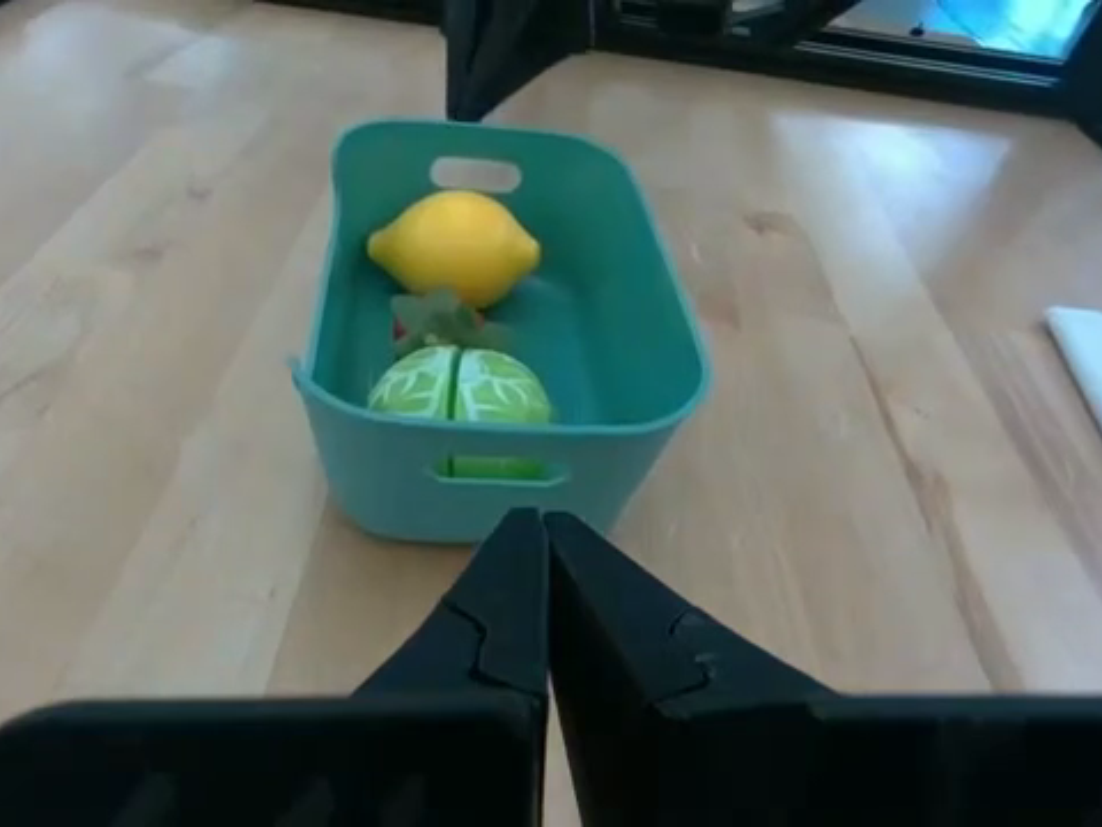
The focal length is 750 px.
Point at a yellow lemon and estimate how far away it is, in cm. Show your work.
Position in the image: (458, 244)
Opposite edges: (411, 206), (502, 297)
Apparent size = √((502 - 411)² + (297 - 206)²) = 129 px
Actual size ≈ 4.5 cm
Distance = focal length · actual size / apparent size = 750 · 4.5 / 129 = 26.2 cm
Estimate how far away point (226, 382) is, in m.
0.25
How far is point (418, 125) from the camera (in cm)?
26.4
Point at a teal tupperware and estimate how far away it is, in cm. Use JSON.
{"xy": [595, 313], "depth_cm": 27.3}
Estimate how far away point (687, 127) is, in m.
0.44
